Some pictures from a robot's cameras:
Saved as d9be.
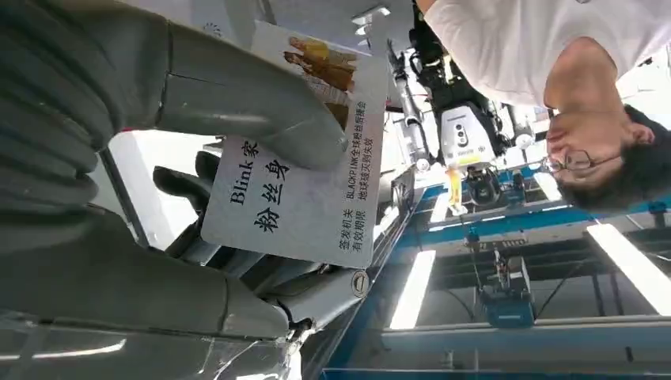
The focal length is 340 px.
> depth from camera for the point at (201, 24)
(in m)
1.40 meters
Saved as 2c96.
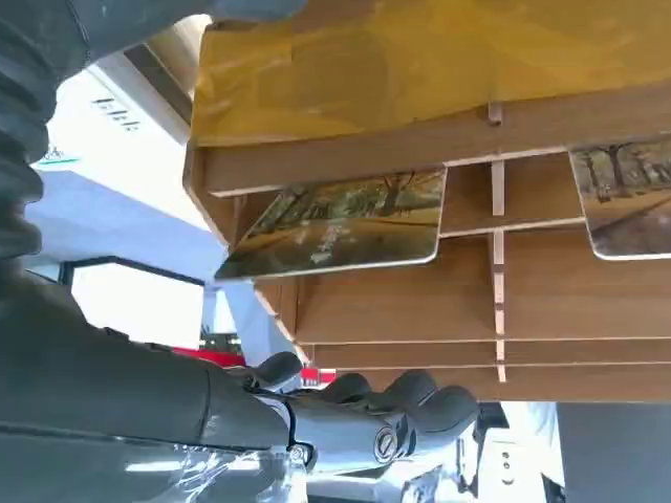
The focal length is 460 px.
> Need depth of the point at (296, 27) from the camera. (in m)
0.16 meters
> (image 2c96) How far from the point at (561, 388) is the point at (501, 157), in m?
0.16 meters
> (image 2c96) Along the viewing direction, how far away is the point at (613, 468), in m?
0.27 meters
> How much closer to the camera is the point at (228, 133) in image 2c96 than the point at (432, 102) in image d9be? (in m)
1.86 meters
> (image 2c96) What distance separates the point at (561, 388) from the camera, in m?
0.23 meters
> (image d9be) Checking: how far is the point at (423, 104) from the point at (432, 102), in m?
0.21 meters
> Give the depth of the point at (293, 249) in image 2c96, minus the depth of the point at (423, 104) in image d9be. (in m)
-2.11 meters
